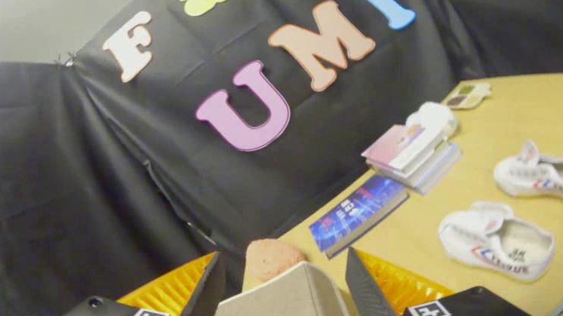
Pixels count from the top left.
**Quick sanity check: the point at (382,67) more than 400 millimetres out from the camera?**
yep

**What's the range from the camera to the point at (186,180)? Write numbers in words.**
eight hundred ninety millimetres

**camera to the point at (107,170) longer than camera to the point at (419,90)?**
nope

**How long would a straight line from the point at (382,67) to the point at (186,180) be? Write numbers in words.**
nine hundred fourteen millimetres

